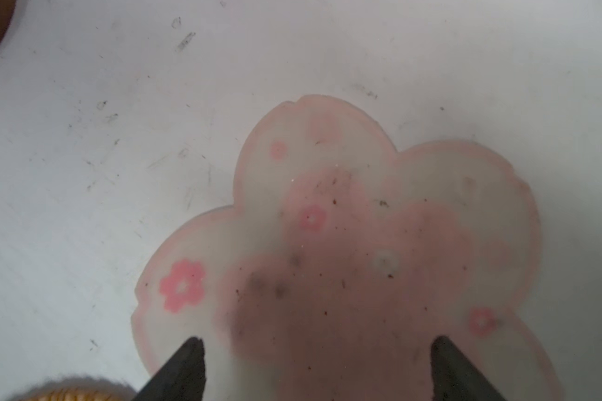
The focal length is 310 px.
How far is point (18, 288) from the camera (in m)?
0.12
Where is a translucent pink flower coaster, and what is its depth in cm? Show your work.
Position in the image: (337, 237)
Edge pixels: (140, 276), (536, 276)
Apparent size = 536 - 140 = 396 px
Actual size: about 15.3 cm
Depth = focal length * actual size / apparent size = 310 * 15.3 / 396 = 12.0 cm
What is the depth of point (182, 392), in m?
0.08
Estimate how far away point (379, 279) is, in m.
0.12
